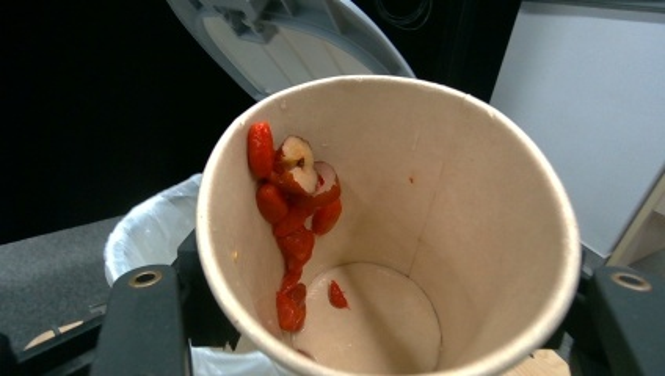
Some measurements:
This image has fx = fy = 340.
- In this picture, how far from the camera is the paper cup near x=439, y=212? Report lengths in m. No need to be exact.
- From the lens, the paper cup near x=439, y=212 is about 0.13 metres away.
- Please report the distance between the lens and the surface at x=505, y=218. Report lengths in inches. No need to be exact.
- The surface at x=505, y=218 sits 4 inches from the camera.
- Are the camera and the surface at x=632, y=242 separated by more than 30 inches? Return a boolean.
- true
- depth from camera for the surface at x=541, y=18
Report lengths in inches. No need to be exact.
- The surface at x=541, y=18 appears at a camera distance of 52 inches.
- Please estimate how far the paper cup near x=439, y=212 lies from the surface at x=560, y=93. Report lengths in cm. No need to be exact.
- The distance separating the paper cup near x=439, y=212 and the surface at x=560, y=93 is roughly 152 centimetres.
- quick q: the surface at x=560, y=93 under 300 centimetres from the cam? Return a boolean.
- true
